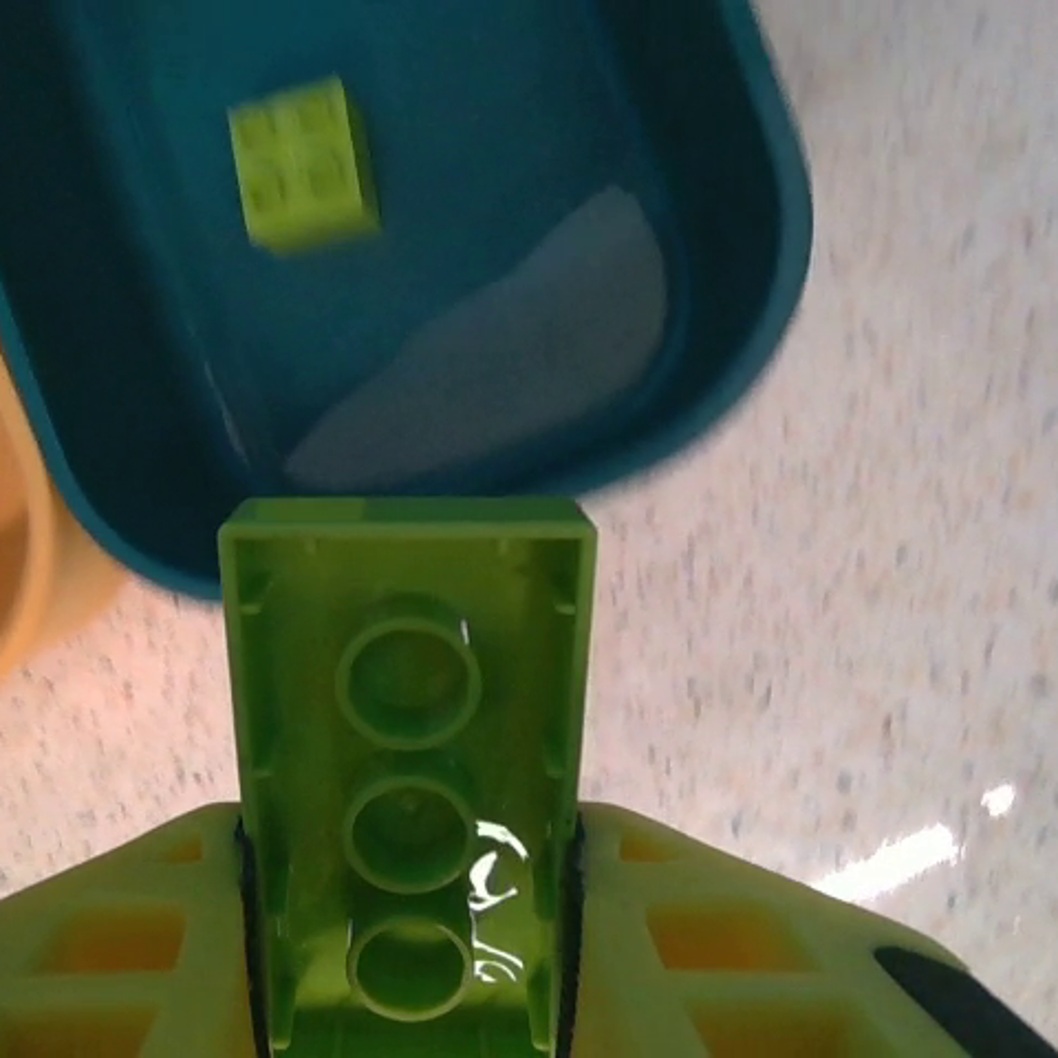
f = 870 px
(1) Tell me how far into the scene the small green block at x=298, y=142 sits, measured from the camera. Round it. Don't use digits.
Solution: Nine inches
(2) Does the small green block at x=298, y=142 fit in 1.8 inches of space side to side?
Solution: Yes
